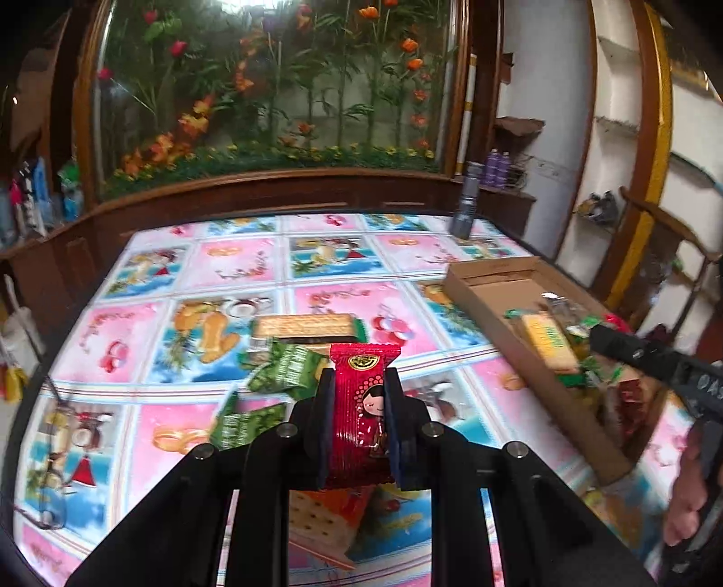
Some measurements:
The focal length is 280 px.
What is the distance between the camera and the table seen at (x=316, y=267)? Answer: 365 millimeters, roughly.
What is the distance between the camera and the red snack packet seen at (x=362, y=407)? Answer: 105 millimeters, roughly.
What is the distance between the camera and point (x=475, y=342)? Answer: 267 millimeters, roughly.
